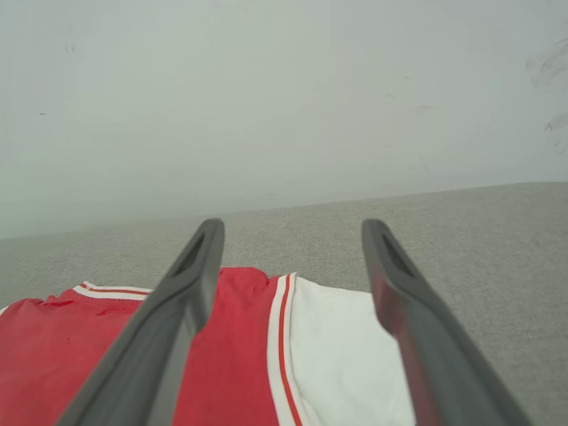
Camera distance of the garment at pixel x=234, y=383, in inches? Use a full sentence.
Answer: The estimated depth of the garment at pixel x=234, y=383 from the camera is 9.0 inches.
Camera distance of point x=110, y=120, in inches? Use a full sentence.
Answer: The estimated depth of point x=110, y=120 from the camera is 23.6 inches.
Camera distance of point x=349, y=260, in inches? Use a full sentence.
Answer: The estimated depth of point x=349, y=260 from the camera is 13.1 inches.
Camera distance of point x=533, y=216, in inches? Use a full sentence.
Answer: The estimated depth of point x=533, y=216 from the camera is 13.9 inches.
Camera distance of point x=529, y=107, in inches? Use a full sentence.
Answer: The estimated depth of point x=529, y=107 from the camera is 20.5 inches.
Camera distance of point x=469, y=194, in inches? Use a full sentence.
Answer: The estimated depth of point x=469, y=194 from the camera is 16.6 inches.
